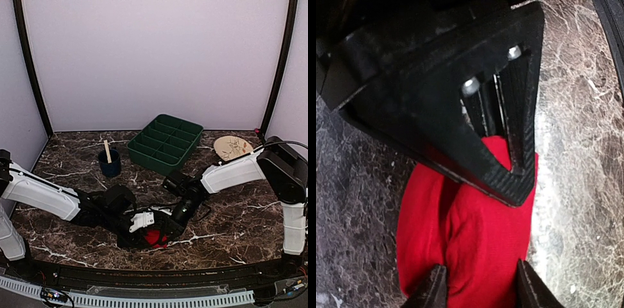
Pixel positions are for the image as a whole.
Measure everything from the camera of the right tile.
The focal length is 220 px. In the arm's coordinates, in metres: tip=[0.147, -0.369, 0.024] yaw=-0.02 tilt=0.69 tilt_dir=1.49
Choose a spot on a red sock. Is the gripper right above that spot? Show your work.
Red sock: pixel (468, 244)
Going straight down, the gripper lands at: (480, 269)
Error right in the image ≈ -0.005 m
Error up in the image ≈ 0.014 m
Image right, in the arm's axes = (cos(yaw), sin(yaw)) = (cos(-0.02), sin(-0.02)) = (1.000, -0.020)
Image up, in the arm's axes = (-sin(yaw), cos(yaw)) = (0.020, 1.000)
Move = error right × image right + error up × image up = -0.005 × (1.000, -0.020) + 0.014 × (0.020, 1.000) = (-0.005, 0.014) m
Target = tip + move = (0.147, -0.369) + (-0.005, 0.014) = (0.142, -0.355) m
Length of the move = √((-0.005)² + 0.014²) = 0.015 m
Lined up (within 0.02 m)? 0.015 < 0.02, so yes
